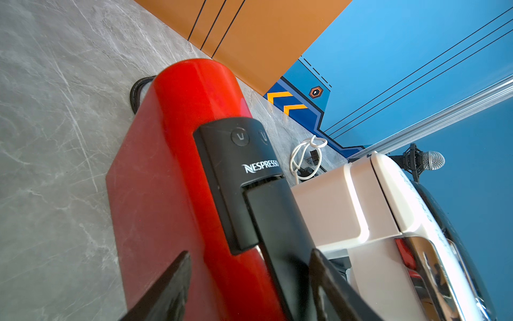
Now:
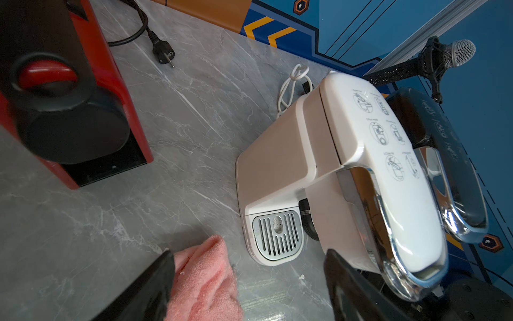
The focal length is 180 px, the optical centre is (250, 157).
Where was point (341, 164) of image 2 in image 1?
[400, 232]
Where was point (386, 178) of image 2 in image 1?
[442, 253]
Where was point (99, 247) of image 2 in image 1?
[109, 282]
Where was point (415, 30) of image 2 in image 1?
[391, 133]
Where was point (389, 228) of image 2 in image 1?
[456, 302]
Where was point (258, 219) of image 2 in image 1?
hidden
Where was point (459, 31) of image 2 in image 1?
[423, 144]
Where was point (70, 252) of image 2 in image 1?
[74, 283]
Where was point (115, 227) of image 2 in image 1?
hidden
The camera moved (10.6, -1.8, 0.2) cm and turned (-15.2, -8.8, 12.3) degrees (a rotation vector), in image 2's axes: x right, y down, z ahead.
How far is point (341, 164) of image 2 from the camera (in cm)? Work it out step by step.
Match in image 1: (400, 232)
Lens distortion: small
Without the rotation = (400, 232) rotated by (15.2, 8.8, -12.3) degrees = (453, 149)
Shift in x = 453 − 341 = 112 px
Pixels from centre = 453 − 250 = 203 px
Depth = (focal length × move right − pixels from centre × move ahead) / shift = (180 × 10.6 − 203 × 0.2) / 112 = (1908 − 40.6) / 112 = 1867.4 / 112 = 16.7 cm
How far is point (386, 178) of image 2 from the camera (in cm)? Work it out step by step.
Match in image 1: (442, 253)
Lens distortion: small, but non-square pixels can throw off triangulation
Depth by eye ≈ 15.0 cm
